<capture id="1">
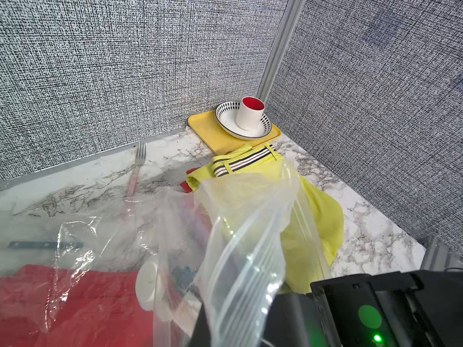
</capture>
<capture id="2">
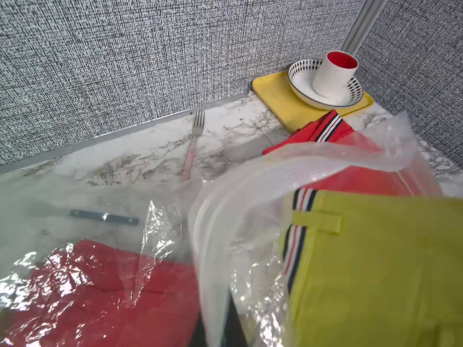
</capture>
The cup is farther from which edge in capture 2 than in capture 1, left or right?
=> left
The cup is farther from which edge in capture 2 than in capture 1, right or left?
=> left
